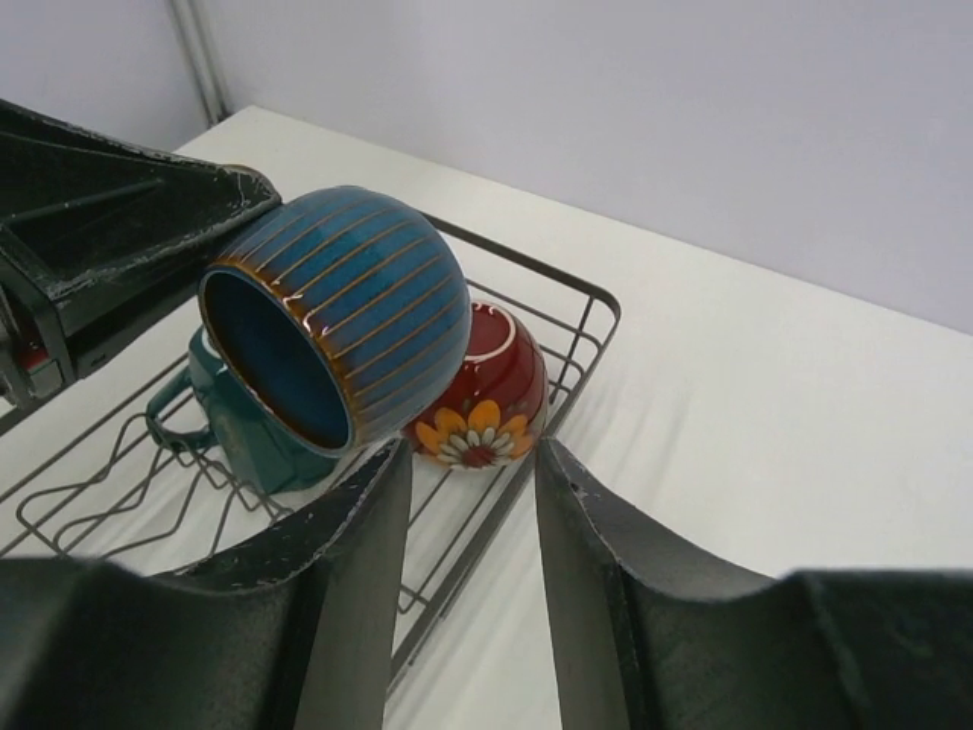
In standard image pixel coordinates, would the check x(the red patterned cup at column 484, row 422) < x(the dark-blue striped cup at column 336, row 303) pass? No
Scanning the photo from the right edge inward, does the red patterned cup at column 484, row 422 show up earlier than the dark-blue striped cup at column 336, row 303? Yes
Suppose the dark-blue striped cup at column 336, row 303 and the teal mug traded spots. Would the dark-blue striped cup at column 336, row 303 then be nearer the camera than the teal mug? No
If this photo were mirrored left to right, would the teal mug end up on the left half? No
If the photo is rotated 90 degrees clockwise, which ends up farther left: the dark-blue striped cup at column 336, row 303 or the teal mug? The teal mug
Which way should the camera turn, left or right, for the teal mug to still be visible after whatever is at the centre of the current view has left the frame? Left
